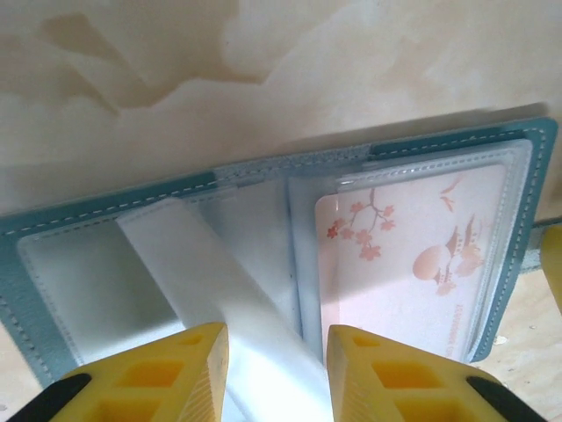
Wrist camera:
Measure the gap from the fingertips to the card holder at (82,301). 5.8cm
For the blossom-printed card at (405,246), give the up-or-down offset from the gripper's boresight in the wrist image. 2.0cm up
In this picture, the blossom-printed card at (405,246) is left of the gripper or right? right
After going 3cm forward, am I still short of the blossom-printed card at (405,246)? Yes or no? no
